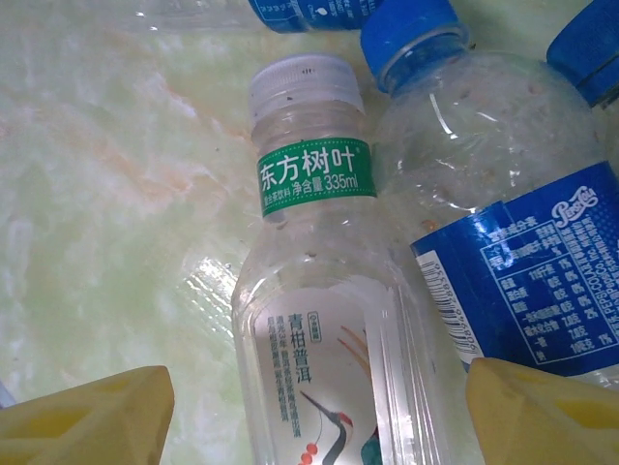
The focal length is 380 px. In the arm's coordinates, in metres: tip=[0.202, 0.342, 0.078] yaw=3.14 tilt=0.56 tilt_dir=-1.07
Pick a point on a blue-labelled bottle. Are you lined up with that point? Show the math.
Blue-labelled bottle: at (503, 223)
Where the gripper would land: (327, 371)
Error right in the picture ~ 0.044 m
Error up in the picture ~ 0.037 m
Picture right, in the arm's axes = (cos(yaw), sin(yaw)) = (cos(3.14), sin(3.14)) = (-1.000, 0.002)
Picture up, in the arm's axes = (-sin(yaw), cos(yaw)) = (-0.002, -1.000)
Move = error right * picture right + error up * picture up = 0.044 * (-1.000, 0.002) + 0.037 * (-0.002, -1.000) = (-0.044, -0.037) m
New position = tip + move = (0.202, 0.342) + (-0.044, -0.037) = (0.158, 0.305) m
Distance to move = sqrt((-0.044)**2 + (-0.037)**2) = 0.057 m
Lined up (within 0.02 m)? 0.057 >= 0.02, so no
